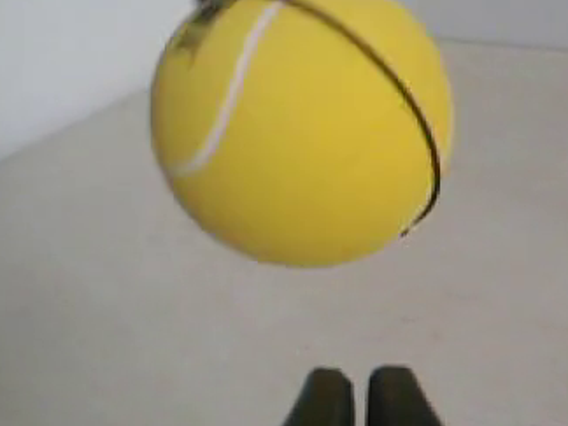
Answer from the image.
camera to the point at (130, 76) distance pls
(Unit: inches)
37.3
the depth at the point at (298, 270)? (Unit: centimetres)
54.0
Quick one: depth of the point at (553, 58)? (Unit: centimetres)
70.2
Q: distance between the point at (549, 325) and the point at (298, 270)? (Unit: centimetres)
17.6
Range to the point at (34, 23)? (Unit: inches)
34.4
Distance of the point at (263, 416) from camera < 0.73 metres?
Yes
